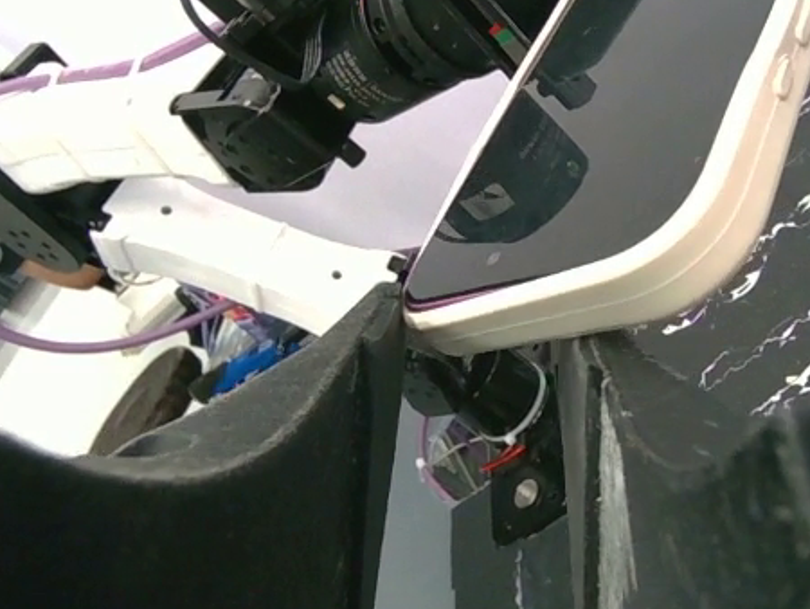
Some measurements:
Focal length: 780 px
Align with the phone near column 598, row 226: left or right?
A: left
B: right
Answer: B
